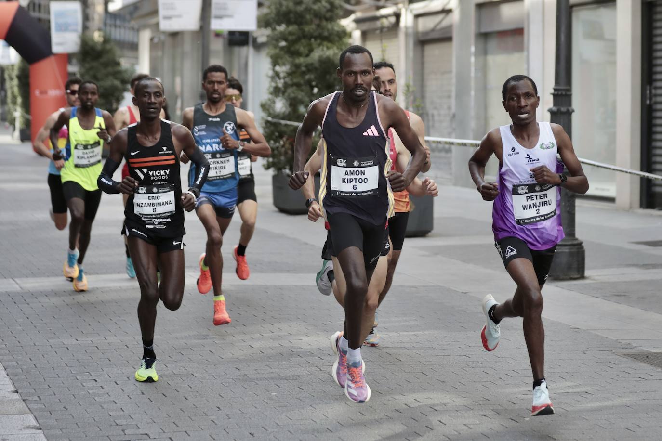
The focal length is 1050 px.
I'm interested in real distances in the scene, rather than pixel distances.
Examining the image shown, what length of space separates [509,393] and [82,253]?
5.10 metres

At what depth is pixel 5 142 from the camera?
48062mm

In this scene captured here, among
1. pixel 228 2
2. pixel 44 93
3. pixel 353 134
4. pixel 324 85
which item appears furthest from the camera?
pixel 44 93

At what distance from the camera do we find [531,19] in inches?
736

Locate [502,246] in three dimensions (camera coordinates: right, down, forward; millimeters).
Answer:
(956, 143, 5828)

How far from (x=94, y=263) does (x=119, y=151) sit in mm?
5151

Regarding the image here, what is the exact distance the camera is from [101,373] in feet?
20.9

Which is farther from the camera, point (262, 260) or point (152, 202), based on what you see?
point (262, 260)

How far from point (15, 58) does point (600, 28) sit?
121 ft

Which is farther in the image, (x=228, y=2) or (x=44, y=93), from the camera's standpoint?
(x=44, y=93)

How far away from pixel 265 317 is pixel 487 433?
11.0 ft

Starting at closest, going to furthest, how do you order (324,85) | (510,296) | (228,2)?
(510,296), (324,85), (228,2)

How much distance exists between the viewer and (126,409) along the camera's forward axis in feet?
18.2

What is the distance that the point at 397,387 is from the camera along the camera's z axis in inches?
238

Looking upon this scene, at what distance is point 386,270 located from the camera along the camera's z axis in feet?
20.1

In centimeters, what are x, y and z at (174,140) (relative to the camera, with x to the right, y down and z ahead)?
(-98, -50, 654)

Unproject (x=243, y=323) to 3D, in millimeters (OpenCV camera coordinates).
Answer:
(-670, 788, 7984)

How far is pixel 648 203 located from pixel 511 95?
11.1 metres

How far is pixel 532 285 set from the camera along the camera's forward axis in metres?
5.61

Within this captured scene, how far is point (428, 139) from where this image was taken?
13.3 metres

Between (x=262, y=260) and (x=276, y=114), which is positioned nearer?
(x=262, y=260)

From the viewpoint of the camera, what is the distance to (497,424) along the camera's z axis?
528 cm

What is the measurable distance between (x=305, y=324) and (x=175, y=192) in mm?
1909
